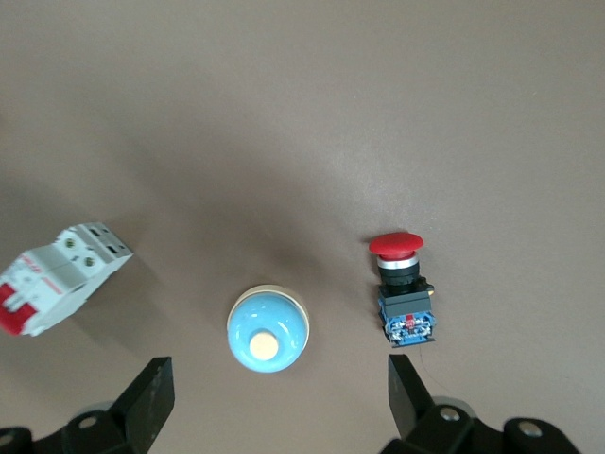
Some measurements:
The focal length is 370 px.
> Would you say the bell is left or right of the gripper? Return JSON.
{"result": "left"}
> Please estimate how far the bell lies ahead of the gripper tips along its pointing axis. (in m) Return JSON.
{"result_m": 0.089}
